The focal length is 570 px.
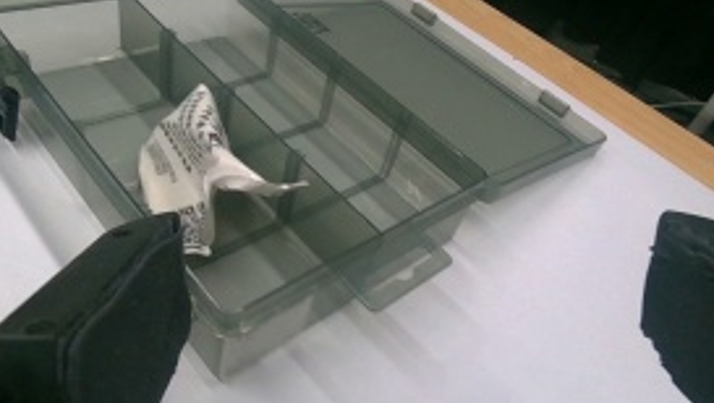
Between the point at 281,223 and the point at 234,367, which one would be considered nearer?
the point at 234,367

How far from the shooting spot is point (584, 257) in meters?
0.278

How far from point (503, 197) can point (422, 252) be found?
100 millimetres

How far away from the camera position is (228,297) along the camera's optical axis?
0.215 metres

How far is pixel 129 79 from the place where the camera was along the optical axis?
295 millimetres

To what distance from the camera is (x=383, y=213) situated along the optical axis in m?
0.267

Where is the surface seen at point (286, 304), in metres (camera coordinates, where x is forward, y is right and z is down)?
(0.178, -0.022, 0.032)

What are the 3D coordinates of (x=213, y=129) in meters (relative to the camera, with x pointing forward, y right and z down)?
(0.205, -0.052, -0.026)

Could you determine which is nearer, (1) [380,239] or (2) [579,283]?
(1) [380,239]

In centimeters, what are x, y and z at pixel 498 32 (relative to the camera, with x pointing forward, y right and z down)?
(48.6, 12.1, -14.5)

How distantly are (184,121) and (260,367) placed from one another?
0.317ft

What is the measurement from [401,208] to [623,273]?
0.376 feet

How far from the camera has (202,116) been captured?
21.2 cm

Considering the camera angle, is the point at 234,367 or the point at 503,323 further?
the point at 503,323

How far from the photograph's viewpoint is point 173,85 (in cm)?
27.9

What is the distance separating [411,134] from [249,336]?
0.410 feet

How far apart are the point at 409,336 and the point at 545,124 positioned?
7.55 inches

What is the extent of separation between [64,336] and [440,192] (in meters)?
0.217

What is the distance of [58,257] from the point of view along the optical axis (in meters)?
0.213

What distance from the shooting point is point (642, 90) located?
192.1 centimetres

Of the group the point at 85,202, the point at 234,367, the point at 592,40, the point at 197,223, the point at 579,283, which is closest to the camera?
the point at 234,367

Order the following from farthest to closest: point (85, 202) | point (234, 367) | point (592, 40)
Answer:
point (592, 40), point (85, 202), point (234, 367)

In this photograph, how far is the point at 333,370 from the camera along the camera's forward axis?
205 mm
